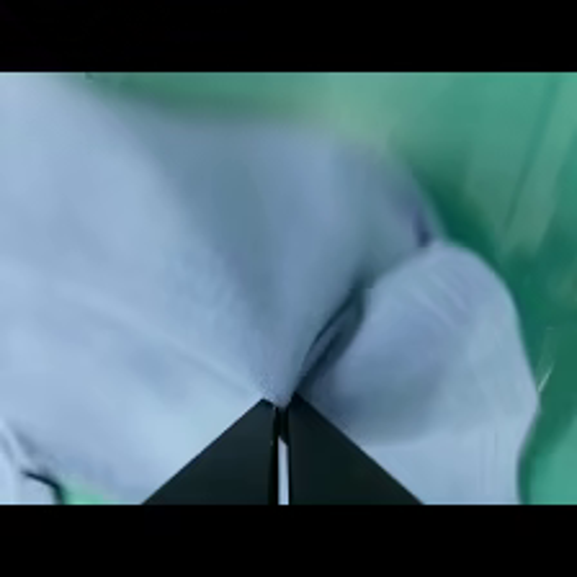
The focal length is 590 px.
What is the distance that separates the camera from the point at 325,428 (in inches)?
5.43

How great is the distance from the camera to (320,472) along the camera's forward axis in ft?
0.389

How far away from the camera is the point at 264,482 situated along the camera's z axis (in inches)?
4.37

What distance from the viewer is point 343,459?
12.3cm
